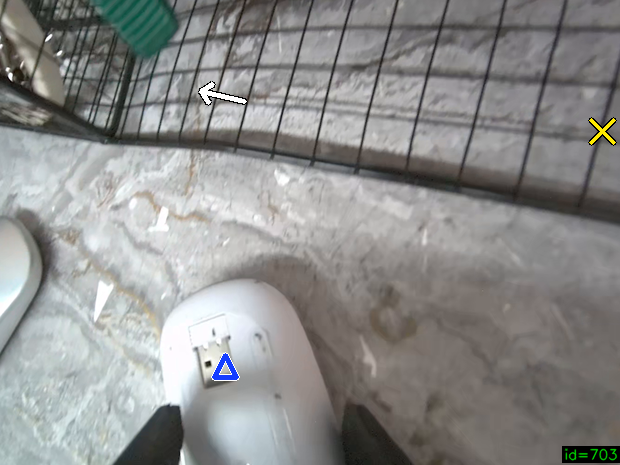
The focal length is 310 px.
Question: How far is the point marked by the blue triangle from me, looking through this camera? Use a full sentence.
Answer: In this image, the depth of the point marked by the blue triangle is roughly 9.0 cm.

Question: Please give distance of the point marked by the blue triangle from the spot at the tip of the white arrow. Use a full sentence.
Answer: Between the point marked by the blue triangle and the spot at the tip of the white arrow, the distance is 11.4 cm.

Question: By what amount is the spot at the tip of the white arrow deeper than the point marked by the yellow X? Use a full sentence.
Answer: The spot at the tip of the white arrow is more remote from the camera than the point marked by the yellow X by 3.9 cm.

